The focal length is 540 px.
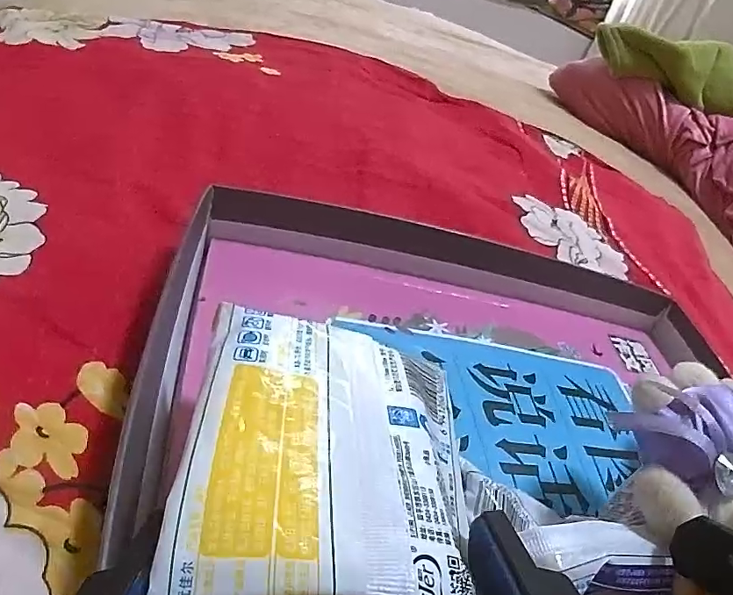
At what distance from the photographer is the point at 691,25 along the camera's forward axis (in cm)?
247.6

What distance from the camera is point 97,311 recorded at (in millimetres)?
192

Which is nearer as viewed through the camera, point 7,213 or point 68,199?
point 7,213

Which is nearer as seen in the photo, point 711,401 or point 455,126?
point 711,401

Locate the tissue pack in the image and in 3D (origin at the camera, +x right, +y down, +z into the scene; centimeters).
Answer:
(305, 470), at (-1.2, 3.6, 10.7)

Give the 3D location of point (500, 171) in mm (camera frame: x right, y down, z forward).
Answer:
(119, -114, 464)

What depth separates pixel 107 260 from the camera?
0.713 ft

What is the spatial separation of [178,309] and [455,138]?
14.19 inches

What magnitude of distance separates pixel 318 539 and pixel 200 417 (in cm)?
4.1

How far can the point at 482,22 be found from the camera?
2575mm

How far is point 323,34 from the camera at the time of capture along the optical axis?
75.0cm

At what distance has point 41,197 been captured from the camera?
23.3cm

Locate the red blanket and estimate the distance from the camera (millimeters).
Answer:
[184,147], 315 millimeters

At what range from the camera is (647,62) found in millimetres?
880

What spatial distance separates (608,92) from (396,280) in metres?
0.894

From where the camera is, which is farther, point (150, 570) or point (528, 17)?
point (528, 17)

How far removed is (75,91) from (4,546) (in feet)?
1.084

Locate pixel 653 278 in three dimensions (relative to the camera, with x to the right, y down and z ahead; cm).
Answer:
(23.7, -2.3, 40.4)

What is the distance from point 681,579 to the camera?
13.2cm
